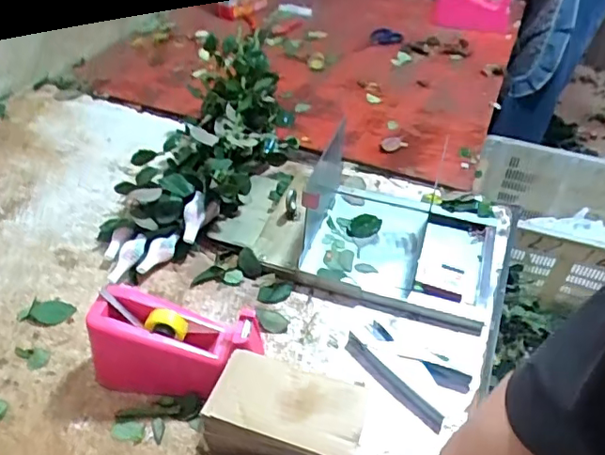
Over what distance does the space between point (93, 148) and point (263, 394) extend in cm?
66.3

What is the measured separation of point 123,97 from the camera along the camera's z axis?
3.944 ft

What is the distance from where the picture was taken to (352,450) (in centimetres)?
49.5

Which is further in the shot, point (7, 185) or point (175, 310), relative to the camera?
point (7, 185)

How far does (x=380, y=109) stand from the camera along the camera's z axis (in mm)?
1258

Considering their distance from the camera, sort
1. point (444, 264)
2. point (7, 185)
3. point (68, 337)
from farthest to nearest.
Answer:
point (7, 185) > point (444, 264) > point (68, 337)

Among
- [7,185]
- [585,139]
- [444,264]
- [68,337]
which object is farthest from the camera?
[585,139]

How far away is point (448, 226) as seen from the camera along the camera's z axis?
882 mm

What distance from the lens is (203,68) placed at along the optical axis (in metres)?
1.294

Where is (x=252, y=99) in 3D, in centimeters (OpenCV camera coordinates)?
(-9.4, -23.9, 102.5)

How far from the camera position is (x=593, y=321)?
0.984 feet

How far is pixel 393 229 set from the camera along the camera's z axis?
2.887 ft

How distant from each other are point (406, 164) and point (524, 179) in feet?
3.948

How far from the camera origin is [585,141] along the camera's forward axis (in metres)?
2.424

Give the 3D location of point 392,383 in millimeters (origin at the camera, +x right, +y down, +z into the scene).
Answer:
(109, 189, 671)

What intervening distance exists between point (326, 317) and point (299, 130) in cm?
50.5

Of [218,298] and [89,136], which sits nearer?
[218,298]

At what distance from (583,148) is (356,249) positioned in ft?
6.512

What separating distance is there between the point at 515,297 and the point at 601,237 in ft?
2.467

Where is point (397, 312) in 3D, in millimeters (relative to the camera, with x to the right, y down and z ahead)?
(131, 117, 756)

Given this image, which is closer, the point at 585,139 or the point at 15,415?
the point at 15,415

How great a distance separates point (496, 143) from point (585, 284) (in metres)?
0.537

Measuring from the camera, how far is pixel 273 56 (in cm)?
134.1
